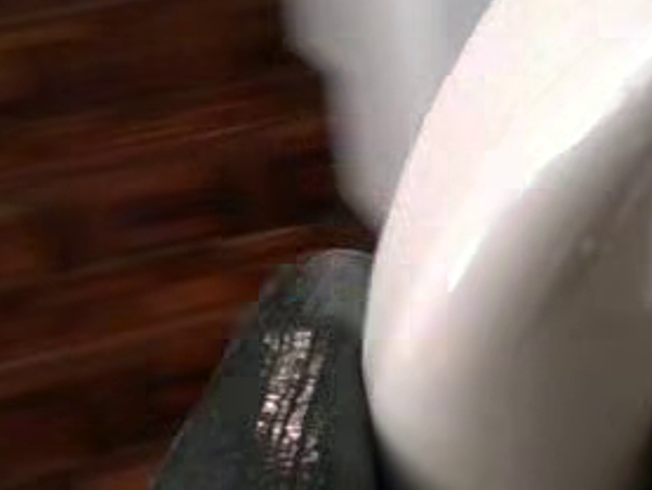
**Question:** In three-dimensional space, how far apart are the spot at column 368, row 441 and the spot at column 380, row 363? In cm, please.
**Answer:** 0.6

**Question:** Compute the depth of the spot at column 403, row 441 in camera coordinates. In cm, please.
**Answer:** 6.2

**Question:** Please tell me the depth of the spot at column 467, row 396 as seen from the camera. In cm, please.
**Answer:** 5.8

